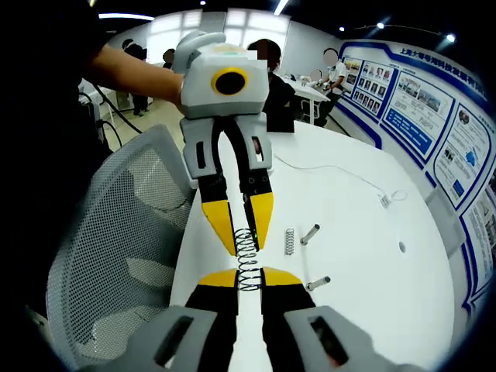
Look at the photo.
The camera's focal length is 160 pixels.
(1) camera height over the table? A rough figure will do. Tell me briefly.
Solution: The camera is at 11 inches.
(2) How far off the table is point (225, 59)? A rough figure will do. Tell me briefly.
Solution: It's 11 inches up.
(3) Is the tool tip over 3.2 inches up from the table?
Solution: yes
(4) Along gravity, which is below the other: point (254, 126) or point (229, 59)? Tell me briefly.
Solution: It's point (254, 126).
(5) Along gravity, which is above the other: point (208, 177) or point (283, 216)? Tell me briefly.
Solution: It's point (208, 177).
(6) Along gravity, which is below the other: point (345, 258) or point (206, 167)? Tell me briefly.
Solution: Point (345, 258) is lower.
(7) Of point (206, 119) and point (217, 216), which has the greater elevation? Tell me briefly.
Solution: It's point (206, 119).
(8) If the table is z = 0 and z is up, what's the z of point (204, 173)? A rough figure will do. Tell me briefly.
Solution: It's 7 inches up.
